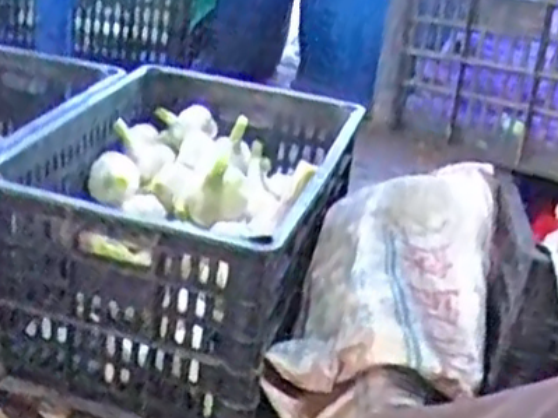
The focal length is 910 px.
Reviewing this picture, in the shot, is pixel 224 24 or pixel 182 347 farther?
pixel 224 24

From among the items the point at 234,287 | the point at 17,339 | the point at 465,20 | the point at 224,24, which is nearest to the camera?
the point at 234,287

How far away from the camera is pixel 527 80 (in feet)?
3.266

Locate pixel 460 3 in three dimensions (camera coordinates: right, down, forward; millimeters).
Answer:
(206, -234, 1050)

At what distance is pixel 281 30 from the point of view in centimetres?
223.2

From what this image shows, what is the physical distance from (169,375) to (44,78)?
52.3 cm

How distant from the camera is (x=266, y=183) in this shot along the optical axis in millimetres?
1173

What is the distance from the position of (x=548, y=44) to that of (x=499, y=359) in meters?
0.367

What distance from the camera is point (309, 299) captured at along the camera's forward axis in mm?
979

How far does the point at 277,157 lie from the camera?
4.168ft

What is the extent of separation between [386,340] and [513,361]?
4.87 inches

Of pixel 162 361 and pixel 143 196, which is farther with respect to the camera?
pixel 143 196

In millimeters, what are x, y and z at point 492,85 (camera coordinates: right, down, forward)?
(240, -139, 1048)

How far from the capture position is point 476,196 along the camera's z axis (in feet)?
3.322

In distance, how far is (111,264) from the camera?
0.831 m

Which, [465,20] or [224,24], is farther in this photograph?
[224,24]

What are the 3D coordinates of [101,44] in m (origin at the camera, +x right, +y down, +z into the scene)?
(-0.345, -0.321, 1.750)

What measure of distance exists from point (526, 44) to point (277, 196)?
1.094 feet

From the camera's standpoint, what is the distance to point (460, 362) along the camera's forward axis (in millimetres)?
877

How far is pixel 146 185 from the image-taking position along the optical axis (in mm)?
1099

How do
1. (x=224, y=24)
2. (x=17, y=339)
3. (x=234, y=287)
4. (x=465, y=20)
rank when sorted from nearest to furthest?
(x=234, y=287)
(x=17, y=339)
(x=465, y=20)
(x=224, y=24)

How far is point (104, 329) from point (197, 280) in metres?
0.125

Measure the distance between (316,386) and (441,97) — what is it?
1.318ft
